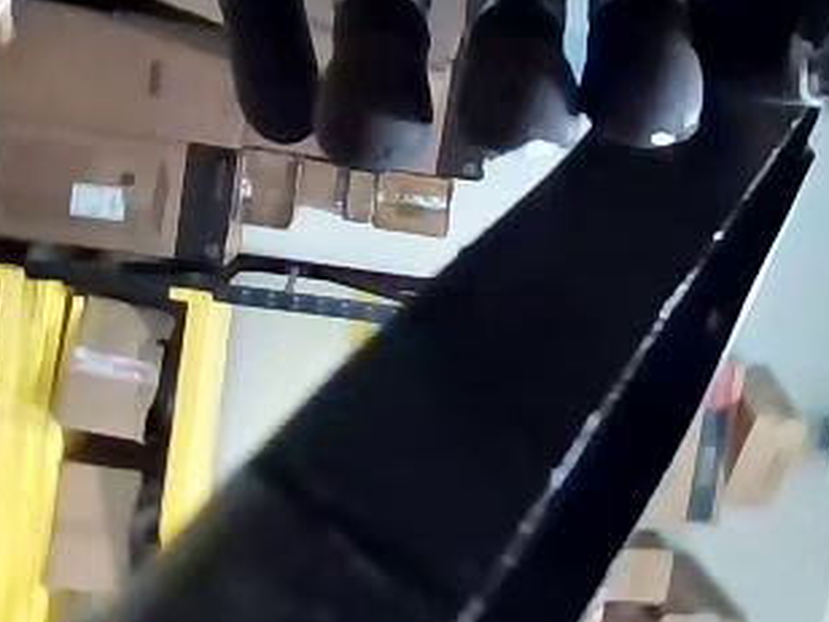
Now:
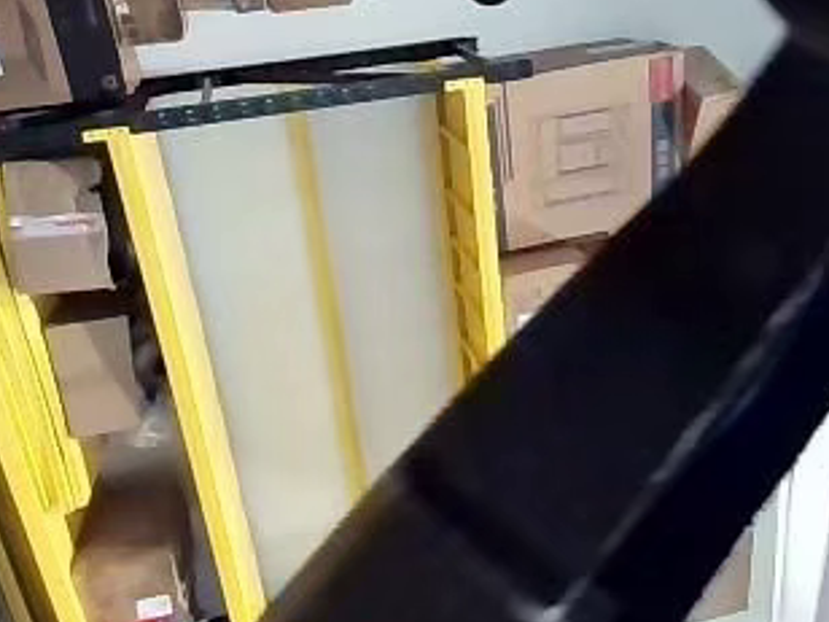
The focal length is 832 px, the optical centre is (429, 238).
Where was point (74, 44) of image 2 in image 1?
[194, 209]
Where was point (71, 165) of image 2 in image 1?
[149, 315]
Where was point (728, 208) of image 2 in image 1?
moved
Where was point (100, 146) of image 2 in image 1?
[181, 305]
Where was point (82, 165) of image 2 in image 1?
[159, 317]
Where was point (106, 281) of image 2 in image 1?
[137, 433]
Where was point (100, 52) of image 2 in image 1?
[213, 222]
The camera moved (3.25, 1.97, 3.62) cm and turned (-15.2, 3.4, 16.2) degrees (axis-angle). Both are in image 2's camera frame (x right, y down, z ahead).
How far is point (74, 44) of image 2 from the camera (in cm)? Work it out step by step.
In image 1: (194, 209)
Lens distortion: small
With the camera's turn undone = (194, 209) rotated by (15.2, -3.4, -16.2) degrees = (100, 60)
Parallax in x = 100 - 74 = 26 px
Pixels from centre = 100 - 429 = -329 px
Depth = (focal length * move right - pixels from centre * move ahead) / parallax = (832 * 3.25 - (-329) * 3.62) / 26 = (2704 - (-1190.98)) / 26 = 3894.98 / 26 = 149.8 cm
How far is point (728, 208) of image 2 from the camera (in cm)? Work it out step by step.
In image 1: it moved, so can't triangulate
Depth by eye: about 15.8 cm
